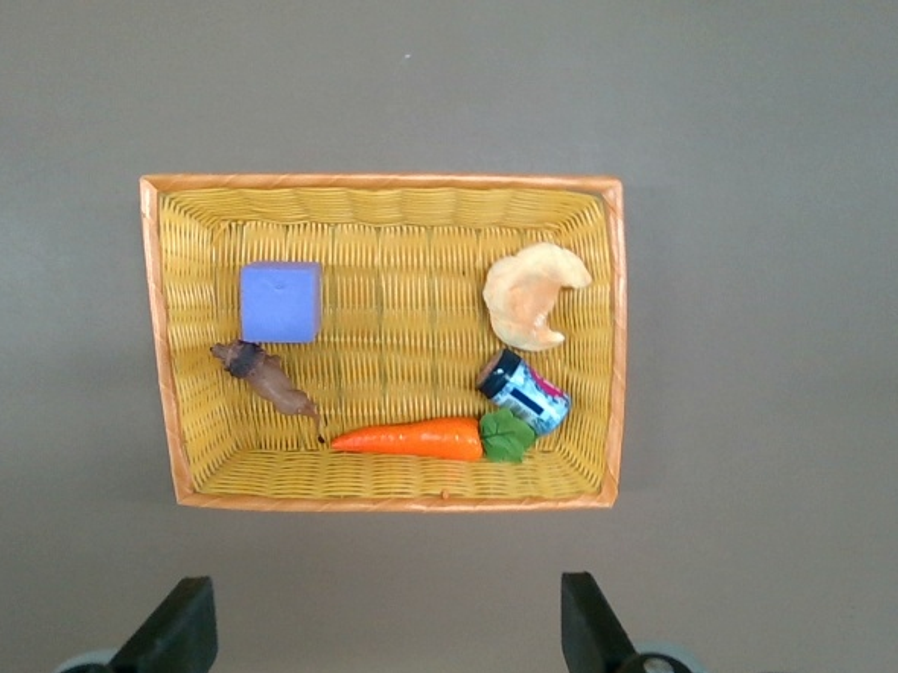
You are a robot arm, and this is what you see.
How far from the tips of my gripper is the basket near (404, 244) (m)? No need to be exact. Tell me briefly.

It measures 0.41 metres.

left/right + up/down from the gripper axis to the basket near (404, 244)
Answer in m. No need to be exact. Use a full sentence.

Move the gripper 0.01 metres to the left and 0.13 metres up.

